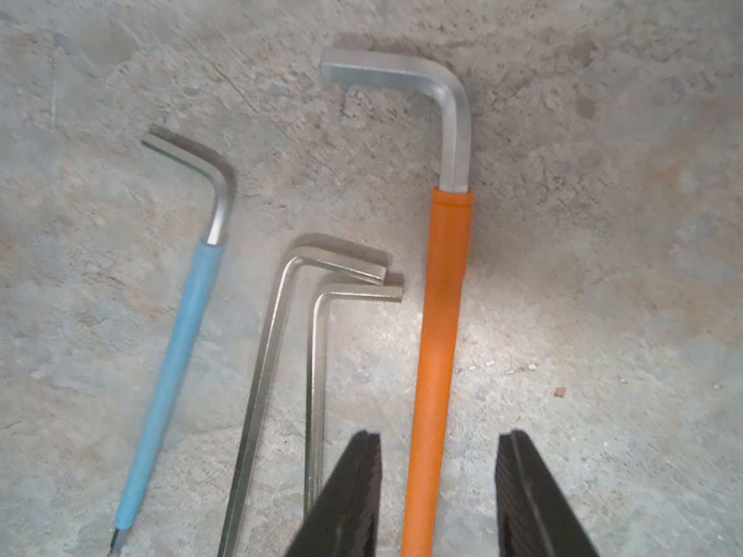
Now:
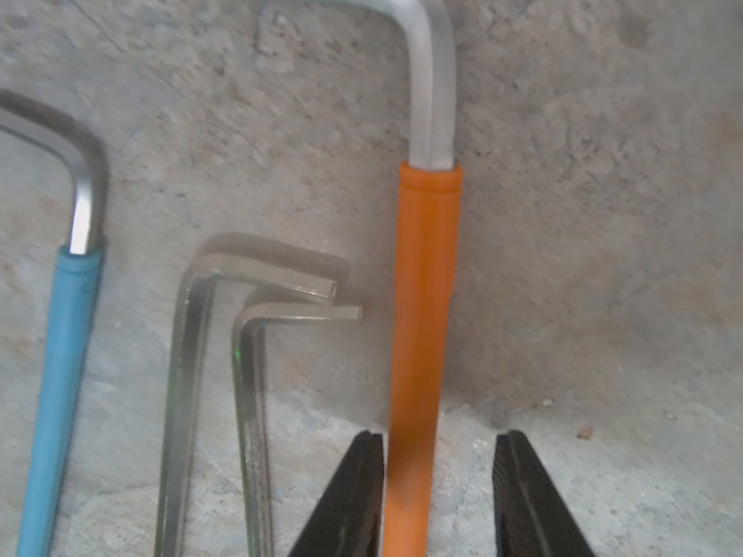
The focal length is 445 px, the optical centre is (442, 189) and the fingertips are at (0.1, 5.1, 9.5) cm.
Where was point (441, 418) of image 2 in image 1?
[454, 378]
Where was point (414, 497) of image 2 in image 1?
[431, 445]
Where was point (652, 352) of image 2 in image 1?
[607, 329]
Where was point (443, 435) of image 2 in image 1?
[455, 391]
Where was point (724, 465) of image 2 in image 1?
[665, 422]
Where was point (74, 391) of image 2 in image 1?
[189, 348]
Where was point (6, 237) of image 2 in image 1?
[159, 232]
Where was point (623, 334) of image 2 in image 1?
[586, 315]
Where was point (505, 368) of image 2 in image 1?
[501, 338]
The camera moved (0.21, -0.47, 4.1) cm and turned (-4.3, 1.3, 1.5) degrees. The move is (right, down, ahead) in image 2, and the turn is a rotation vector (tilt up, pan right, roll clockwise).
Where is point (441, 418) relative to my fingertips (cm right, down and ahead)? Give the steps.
Same point in image 1: (454, 378)
Lens distortion: small
Corrected for the turn = (454, 378) rotated by (4.3, -1.3, -1.5) degrees = (448, 339)
Parallax in y = 339 - 418 = -79 px
Pixels from centre = 339 - 189 = 150 px
Depth = (focal length * move down - pixels from centre * move ahead) / parallax = (445 * (-0.47) - 150 * 4.1) / (-79) = (-209.15 - 615) / (-79) = -824.15 / (-79) = 10.4 cm
Right of the camera ≈ 0.0 cm
Down from the camera ≈ 5.0 cm
Offset = (right, down, depth) - fingertips = (0.0, 5.0, 10.4) - (0.1, 5.1, 9.5) = (-0.1, -0.1, 0.9) cm
Between the fingers? maybe
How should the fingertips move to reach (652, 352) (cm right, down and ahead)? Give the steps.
Same point in image 1: (607, 329)
Lens distortion: small
Corrected for the turn = (607, 329) rotated by (4.3, -1.3, -1.5) degrees = (596, 288)
Parallax in y = 288 - 352 = -64 px
Pixels from centre = 288 - 189 = 99 px
Depth = (focal length * move down - pixels from centre * move ahead) / parallax = (445 * (-0.47) - 99 * 4.1) / (-64) = (-209.15 - 405.9) / (-64) = -615.05 / (-64) = 9.6 cm
Right of the camera ≈ 4.6 cm
Down from the camera ≈ 3.3 cm
Offset = (right, down, depth) - fingertips = (4.6, 3.3, 9.6) - (0.1, 5.1, 9.5) = (4.5, -1.8, 0.1) cm
Between the fingers? maybe
